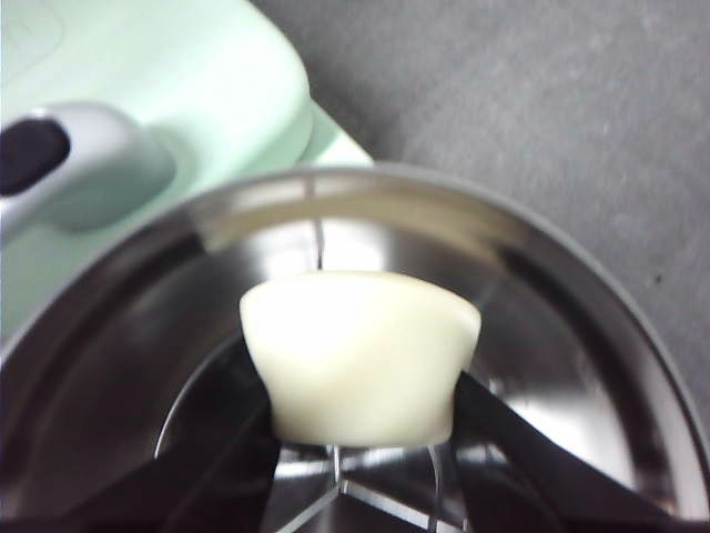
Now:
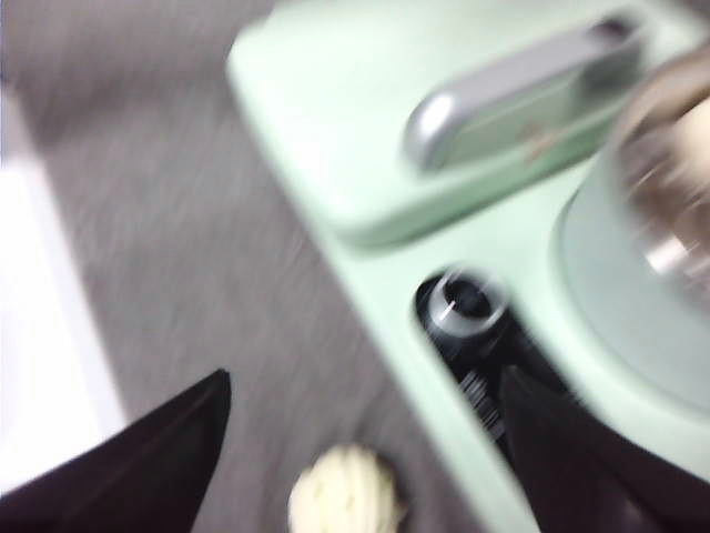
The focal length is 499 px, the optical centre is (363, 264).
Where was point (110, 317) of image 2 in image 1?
out of view
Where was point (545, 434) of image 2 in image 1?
on the gripper
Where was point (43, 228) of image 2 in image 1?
out of view
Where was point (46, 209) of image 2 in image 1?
out of view
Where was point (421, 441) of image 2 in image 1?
out of view
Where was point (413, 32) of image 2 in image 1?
out of view
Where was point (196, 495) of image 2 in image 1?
on the gripper
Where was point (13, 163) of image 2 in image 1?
out of view
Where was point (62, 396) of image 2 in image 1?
out of view
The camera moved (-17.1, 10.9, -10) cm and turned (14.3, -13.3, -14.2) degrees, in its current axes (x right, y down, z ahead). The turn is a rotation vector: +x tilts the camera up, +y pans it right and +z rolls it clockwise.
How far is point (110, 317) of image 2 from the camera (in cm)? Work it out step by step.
Same point in image 1: out of view, so can't triangulate
Depth ≈ 31.6 cm
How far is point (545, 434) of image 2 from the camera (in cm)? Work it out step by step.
Same point in image 1: it moves with the camera, so can't triangulate
Depth ≈ 9.5 cm
